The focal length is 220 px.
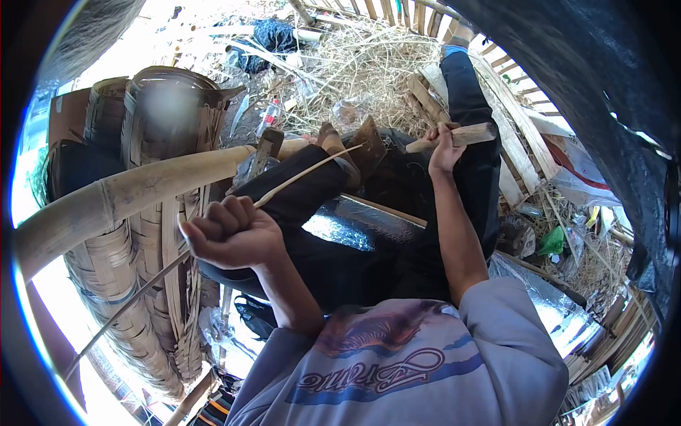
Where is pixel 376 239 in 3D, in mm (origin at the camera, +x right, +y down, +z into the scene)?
(71, 75, 543)

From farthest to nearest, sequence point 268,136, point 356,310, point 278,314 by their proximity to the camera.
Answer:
point 268,136, point 356,310, point 278,314

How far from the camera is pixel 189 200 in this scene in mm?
475

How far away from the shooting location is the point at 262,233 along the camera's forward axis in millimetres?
214

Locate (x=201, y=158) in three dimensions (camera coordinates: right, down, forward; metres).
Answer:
(-0.336, -0.117, 0.407)

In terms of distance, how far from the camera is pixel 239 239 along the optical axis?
18.8 centimetres

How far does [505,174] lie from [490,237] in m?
0.364

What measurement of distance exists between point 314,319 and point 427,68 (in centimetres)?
82.1

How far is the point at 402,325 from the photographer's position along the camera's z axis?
28.0cm

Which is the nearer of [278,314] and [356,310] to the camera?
[278,314]

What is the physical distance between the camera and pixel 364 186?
2.499 feet

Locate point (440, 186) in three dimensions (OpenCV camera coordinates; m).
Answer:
(0.184, -0.046, 0.405)

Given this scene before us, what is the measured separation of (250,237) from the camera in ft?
0.648

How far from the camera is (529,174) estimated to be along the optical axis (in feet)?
1.931

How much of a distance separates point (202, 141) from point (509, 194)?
0.959 meters

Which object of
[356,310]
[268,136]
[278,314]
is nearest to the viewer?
[278,314]

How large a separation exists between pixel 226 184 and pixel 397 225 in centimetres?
53.8

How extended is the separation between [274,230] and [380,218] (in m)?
0.342

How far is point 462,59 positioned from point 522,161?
42.2 centimetres

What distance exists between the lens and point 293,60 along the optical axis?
38.43 inches

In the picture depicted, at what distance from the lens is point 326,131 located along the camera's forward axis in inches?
24.80

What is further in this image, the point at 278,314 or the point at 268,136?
the point at 268,136
